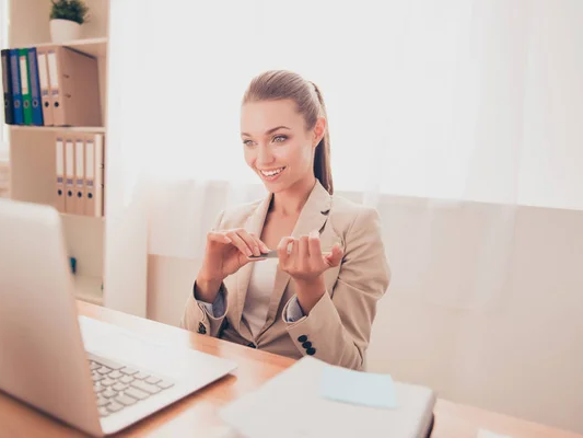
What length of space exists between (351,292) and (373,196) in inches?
27.0

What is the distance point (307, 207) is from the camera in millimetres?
1201

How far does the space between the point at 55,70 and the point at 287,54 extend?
1.10 metres

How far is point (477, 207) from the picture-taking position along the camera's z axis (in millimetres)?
1570

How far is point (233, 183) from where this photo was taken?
1995 millimetres

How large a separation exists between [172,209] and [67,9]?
1074mm

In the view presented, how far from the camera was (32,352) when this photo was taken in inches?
19.2

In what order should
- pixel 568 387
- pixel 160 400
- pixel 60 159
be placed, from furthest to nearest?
pixel 60 159 > pixel 568 387 > pixel 160 400

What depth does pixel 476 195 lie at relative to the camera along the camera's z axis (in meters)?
1.56

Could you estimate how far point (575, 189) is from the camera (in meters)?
1.46

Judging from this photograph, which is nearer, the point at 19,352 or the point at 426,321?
the point at 19,352

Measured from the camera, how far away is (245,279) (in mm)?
1157

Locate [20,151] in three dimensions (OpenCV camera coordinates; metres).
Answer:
(-1.38, -0.34, 2.30)

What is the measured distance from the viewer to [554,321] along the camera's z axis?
1528mm

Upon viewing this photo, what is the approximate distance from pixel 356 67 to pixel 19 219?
1490mm

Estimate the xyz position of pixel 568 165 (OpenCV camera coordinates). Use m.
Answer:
(0.87, -0.17, 1.46)

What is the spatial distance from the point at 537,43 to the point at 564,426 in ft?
4.07

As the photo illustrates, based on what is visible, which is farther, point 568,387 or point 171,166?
point 171,166

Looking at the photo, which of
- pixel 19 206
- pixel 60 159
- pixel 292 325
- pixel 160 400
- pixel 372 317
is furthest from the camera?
pixel 60 159

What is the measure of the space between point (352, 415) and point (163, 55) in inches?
79.1

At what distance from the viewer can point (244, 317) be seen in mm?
1144

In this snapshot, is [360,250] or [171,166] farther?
[171,166]

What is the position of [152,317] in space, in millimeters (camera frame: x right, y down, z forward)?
(-737, 519, 2413)
